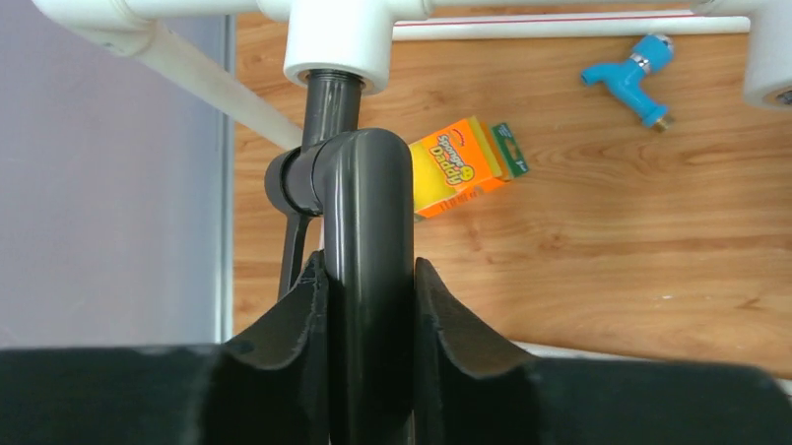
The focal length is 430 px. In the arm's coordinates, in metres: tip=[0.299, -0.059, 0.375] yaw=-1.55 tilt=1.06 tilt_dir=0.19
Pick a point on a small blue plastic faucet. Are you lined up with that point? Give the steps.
Small blue plastic faucet: at (619, 75)
Spot straight below the gripper: (463, 271)
Gap right in the image ≈ 0.176 m
Gap up in the image ≈ 0.215 m
Image right, in the arm's axes = (cos(yaw), sin(yaw)) = (cos(-1.55), sin(-1.55)) = (0.021, -1.000)
Image up, in the arm's axes = (-sin(yaw), cos(yaw)) = (1.000, 0.021)
Move = gap right × image right + gap up × image up = 0.176 × (0.021, -1.000) + 0.215 × (1.000, 0.021) = (0.219, -0.171) m
Goal = tip + move = (0.299, -0.059) + (0.219, -0.171) = (0.518, -0.230) m
Distance to move = √(0.219² + (-0.171)²) = 0.278 m
Lined up (within 0.02 m)? 0.278 ≥ 0.02, so no
